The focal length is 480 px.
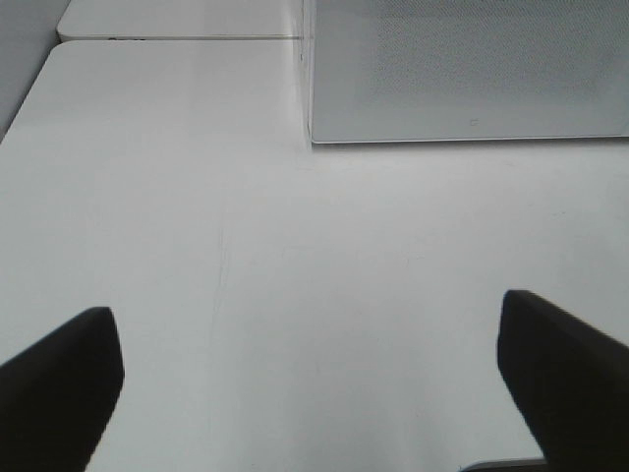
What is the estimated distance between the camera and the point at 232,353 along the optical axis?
1.246ft

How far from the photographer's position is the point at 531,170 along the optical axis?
1.694 ft

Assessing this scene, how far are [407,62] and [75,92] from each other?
1.317 ft

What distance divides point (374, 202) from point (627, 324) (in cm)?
23.6

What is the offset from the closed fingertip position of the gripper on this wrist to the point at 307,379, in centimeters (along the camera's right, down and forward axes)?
(-0.4, 9.2, 24.7)

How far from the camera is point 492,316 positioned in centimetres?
40.4

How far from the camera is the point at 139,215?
46.9cm

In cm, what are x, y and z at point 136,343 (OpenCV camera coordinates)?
(-13.9, 10.1, 38.4)

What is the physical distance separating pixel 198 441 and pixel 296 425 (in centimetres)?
6.8

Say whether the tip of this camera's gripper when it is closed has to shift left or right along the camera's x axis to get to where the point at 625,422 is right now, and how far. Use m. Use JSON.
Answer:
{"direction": "right", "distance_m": 0.050}

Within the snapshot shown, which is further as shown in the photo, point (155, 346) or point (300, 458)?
point (155, 346)

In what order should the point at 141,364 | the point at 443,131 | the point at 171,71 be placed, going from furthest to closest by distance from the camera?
the point at 171,71, the point at 443,131, the point at 141,364

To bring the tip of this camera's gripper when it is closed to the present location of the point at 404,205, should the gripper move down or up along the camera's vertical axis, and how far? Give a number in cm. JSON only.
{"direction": "up", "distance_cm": 4.1}

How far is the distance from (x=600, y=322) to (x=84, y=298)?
427 millimetres

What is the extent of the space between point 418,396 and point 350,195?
0.206m

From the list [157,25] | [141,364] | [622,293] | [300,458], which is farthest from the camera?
[157,25]

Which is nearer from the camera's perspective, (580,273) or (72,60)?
(580,273)

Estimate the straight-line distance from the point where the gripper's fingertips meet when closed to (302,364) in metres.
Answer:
0.268

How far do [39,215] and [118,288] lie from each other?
0.124 meters

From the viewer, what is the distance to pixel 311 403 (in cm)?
35.6

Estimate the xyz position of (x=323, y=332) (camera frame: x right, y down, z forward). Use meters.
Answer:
(0.009, 0.096, 0.392)

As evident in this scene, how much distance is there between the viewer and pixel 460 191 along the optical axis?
19.49 inches

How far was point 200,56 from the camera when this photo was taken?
650 mm

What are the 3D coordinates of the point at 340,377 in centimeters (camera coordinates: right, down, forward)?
(2.1, 12.3, 36.9)

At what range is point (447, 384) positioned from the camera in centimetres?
36.7

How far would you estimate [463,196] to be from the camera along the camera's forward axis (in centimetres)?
49.1

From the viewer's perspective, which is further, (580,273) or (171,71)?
(171,71)
